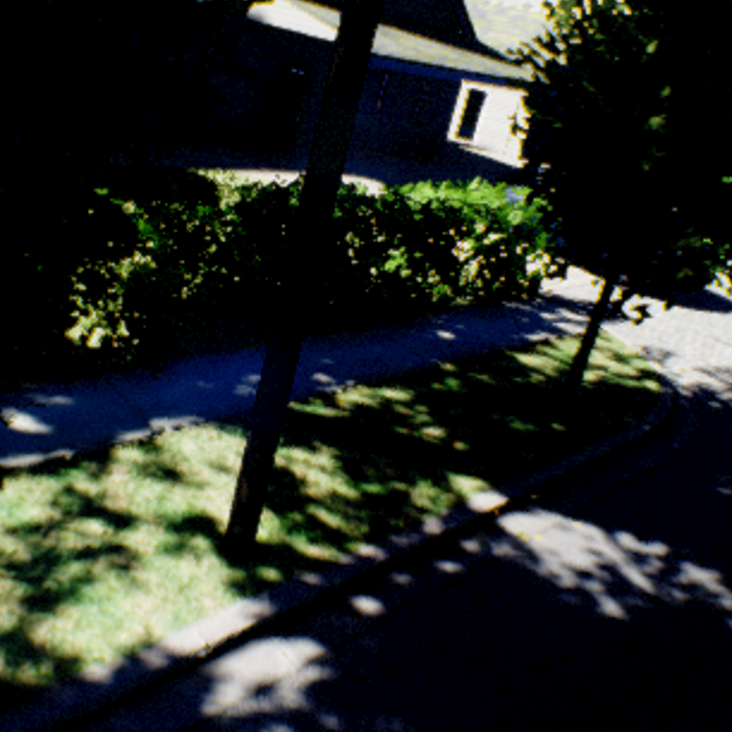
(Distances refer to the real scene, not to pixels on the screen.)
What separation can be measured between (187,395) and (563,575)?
3.70 meters

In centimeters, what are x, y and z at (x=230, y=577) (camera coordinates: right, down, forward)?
(-97, 143, 554)

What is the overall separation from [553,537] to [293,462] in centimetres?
240

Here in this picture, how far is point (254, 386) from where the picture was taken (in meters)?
8.05

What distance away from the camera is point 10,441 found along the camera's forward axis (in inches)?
243

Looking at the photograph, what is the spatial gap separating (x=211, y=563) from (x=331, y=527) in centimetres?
110

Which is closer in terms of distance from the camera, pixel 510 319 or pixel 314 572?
pixel 314 572

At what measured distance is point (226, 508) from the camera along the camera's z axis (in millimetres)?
6178

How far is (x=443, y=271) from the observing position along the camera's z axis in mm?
10763

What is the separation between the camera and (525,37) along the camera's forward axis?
2993cm

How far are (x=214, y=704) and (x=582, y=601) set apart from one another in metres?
3.16

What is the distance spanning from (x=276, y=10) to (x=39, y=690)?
54.9ft

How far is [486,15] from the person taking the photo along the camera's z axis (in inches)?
1244

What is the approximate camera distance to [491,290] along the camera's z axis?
1193 centimetres

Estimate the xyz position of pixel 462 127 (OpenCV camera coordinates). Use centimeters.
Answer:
(456, -1164, 3622)

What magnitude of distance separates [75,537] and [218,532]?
1043 mm

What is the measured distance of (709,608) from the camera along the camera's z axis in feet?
22.9

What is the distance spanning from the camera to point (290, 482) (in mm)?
6723

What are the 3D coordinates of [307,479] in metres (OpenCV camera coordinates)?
(-0.54, 0.93, 6.82)
